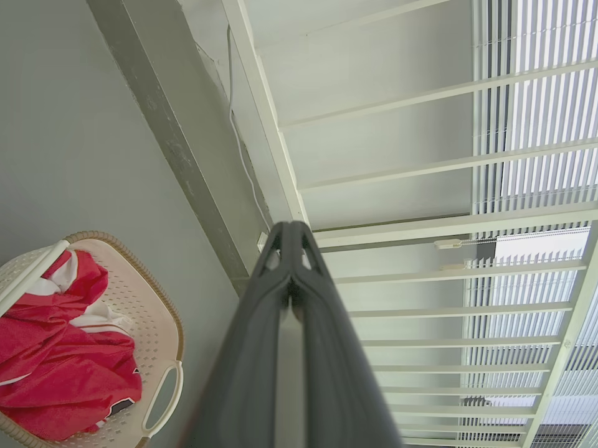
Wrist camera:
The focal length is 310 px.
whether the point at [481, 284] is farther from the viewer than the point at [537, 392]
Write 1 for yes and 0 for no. 0
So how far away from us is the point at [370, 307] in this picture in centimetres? 126.1 cm
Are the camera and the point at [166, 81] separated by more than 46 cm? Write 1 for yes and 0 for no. 1
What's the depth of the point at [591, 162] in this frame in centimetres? 84.6 cm
